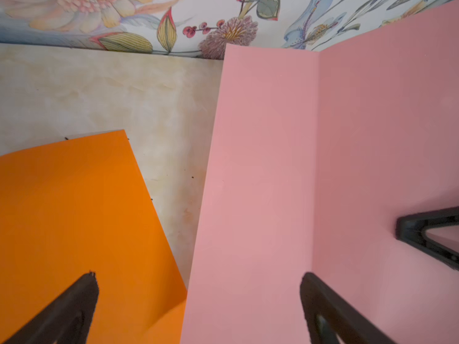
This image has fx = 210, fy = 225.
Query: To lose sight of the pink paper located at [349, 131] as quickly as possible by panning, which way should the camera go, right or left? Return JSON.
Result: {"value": "left"}
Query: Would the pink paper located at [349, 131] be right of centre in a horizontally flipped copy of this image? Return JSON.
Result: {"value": "no"}
